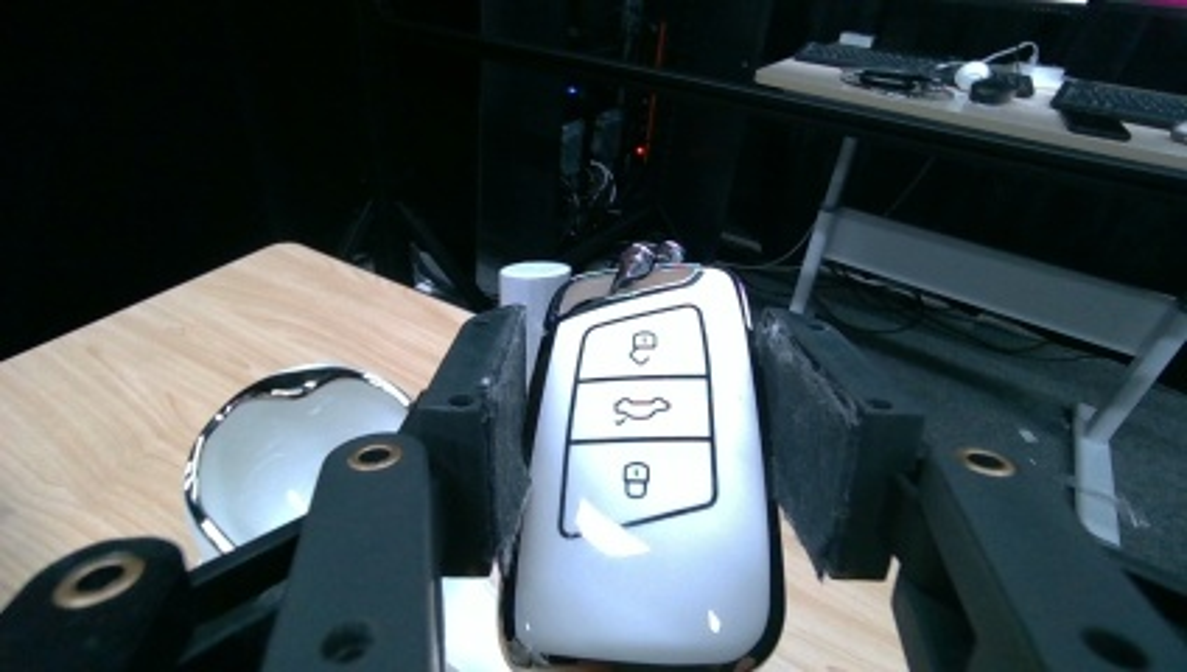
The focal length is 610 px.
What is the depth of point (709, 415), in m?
0.09
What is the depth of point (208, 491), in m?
0.32
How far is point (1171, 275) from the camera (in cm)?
131.1
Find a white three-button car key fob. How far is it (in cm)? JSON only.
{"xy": [645, 581], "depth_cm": 7.8}
